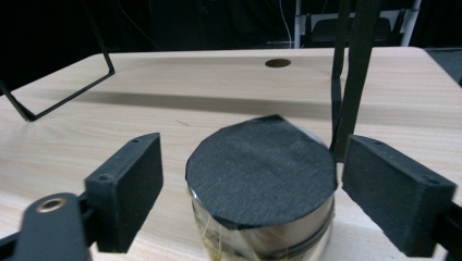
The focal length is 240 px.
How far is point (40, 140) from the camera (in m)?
0.327
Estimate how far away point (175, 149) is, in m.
0.273
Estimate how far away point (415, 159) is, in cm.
21.7
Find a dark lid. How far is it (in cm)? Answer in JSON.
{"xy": [262, 179], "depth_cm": 8.0}
